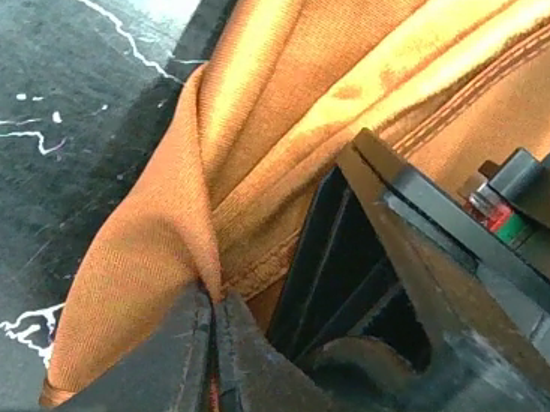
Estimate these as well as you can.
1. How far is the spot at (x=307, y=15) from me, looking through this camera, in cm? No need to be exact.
16
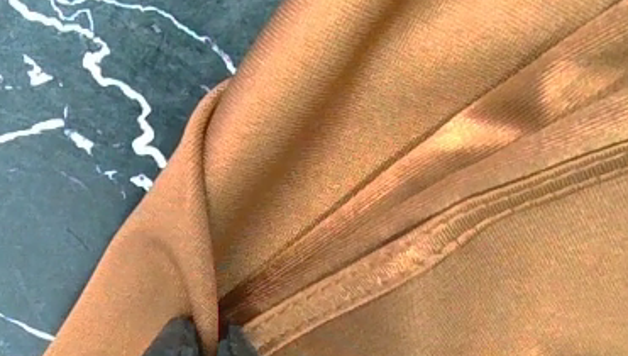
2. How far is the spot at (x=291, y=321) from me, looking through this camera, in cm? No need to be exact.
14
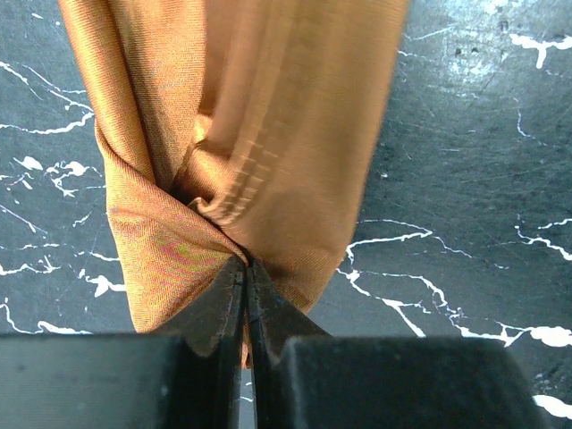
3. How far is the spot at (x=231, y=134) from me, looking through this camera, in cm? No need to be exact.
13
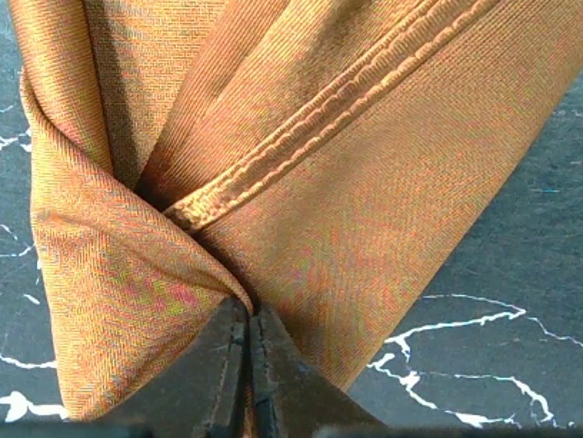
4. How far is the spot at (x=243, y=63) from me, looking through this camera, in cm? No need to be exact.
13
